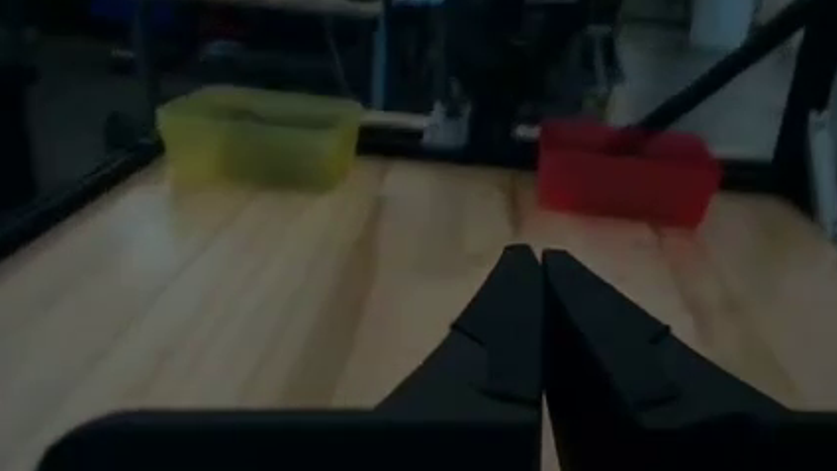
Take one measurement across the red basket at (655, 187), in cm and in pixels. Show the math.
Physical size ≈ 17.8 cm
Edge pixels: (540, 160), (717, 186)
Size in pixels = √((717 − 540)² + (186 − 160)²) = 179 px
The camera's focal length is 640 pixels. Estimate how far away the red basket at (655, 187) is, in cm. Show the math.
Depth = focal length × physical size ÷ size in pixels = 640 × 17.8 ÷ 179 = 63.6 cm
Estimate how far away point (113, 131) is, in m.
0.693
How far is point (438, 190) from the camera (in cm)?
68.0
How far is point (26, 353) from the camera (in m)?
0.378
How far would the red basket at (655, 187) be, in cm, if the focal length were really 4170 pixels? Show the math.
Depth = focal length × physical size ÷ size in pixels = 4170 × 17.8 ÷ 179 = 414.7 cm
